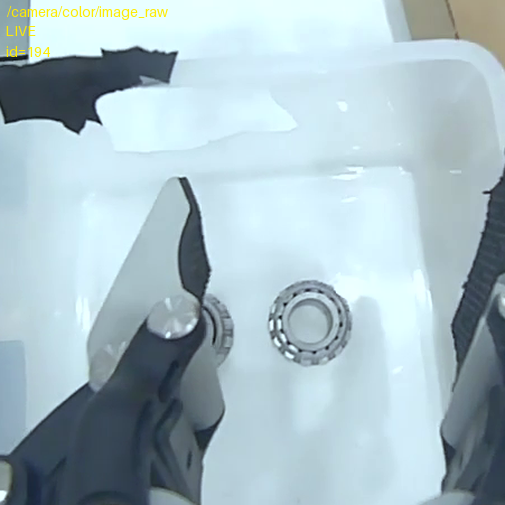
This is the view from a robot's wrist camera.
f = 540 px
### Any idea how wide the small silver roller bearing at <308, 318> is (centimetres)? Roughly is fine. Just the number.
4

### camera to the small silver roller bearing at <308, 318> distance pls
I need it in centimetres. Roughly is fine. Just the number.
25

